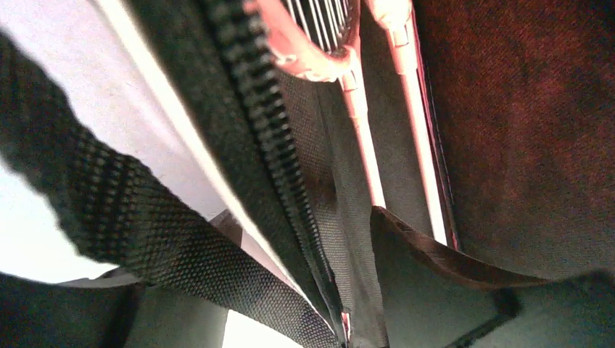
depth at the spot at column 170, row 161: 13.1 centimeters
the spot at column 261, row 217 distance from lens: 7.4 centimeters
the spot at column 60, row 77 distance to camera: 10.3 centimeters
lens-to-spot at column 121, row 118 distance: 11.7 centimeters
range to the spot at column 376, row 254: 13.7 centimeters
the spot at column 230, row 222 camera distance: 12.8 centimeters
